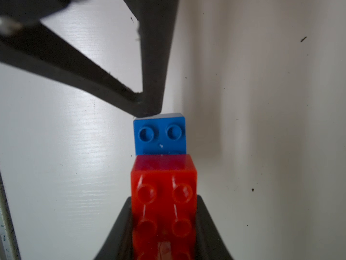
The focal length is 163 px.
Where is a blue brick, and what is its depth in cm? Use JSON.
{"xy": [160, 136], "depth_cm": 9.1}
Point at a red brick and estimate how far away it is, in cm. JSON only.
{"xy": [164, 199], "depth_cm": 7.6}
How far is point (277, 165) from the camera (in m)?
0.211
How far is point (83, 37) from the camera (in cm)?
17.4
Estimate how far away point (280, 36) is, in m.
0.182
